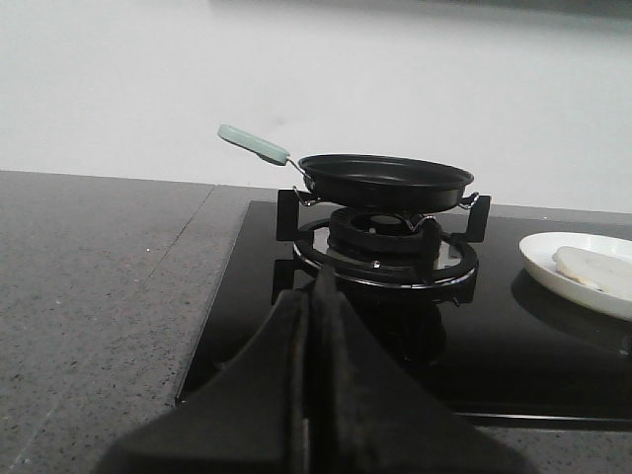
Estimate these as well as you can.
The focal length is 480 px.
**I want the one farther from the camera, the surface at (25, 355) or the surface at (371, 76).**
The surface at (371, 76)

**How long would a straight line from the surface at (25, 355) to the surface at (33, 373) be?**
Approximately 2.3 cm

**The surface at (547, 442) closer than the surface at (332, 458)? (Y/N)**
N

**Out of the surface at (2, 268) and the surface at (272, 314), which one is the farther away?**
The surface at (2, 268)

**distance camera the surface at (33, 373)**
Approximately 27.5 cm

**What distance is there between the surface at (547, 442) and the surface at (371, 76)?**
Approximately 55.9 cm

